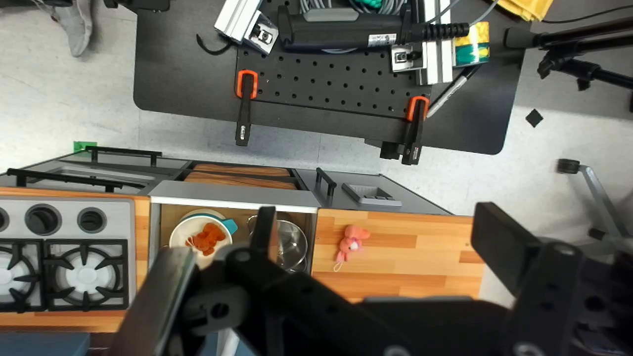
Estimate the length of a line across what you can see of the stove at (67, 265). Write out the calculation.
True size: about 21.4 cm
Endpoints: (67, 199), (67, 310)
Apparent size = 310 - 199 = 111 px
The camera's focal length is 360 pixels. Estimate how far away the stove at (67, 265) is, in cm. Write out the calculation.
Distance = focal length * true size / apparent size = 360 * 21.4 / 111 = 69.4 cm
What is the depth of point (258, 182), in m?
1.01
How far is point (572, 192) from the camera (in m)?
1.52
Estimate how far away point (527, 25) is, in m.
0.62
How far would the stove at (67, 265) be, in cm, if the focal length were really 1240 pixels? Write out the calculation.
Distance = focal length * true size / apparent size = 1240 * 21.4 / 111 = 239.1 cm
